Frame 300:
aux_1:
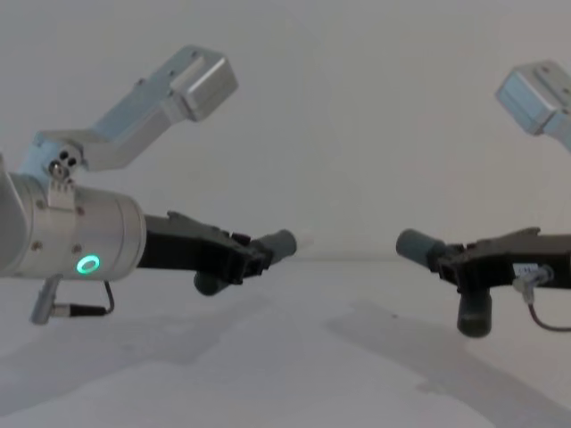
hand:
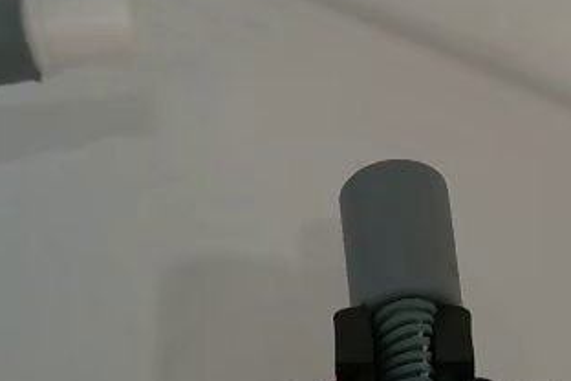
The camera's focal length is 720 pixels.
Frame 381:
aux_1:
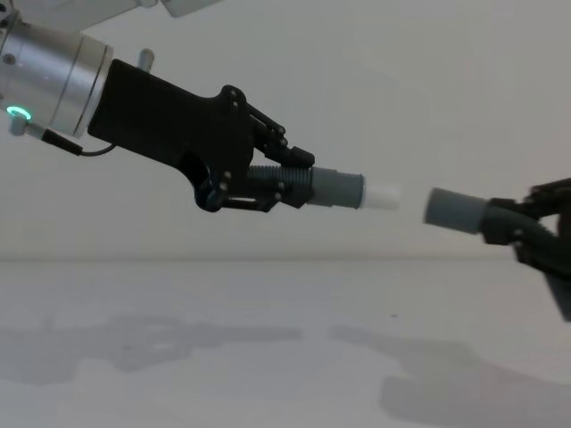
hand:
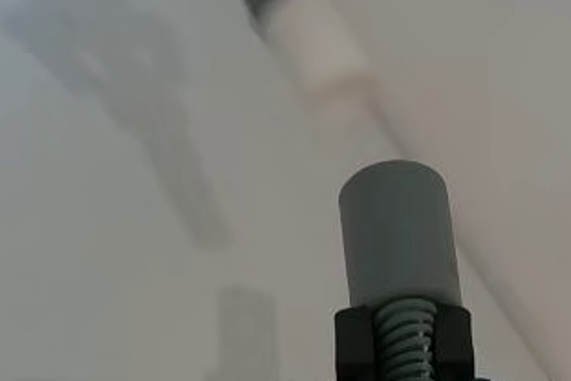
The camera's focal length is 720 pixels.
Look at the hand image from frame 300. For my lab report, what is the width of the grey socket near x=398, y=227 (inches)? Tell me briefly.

I'd say 1.0 inches.

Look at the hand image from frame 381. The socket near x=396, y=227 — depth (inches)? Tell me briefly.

That's 6.5 inches.

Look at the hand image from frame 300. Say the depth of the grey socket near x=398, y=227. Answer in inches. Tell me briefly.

6.4 inches or so.

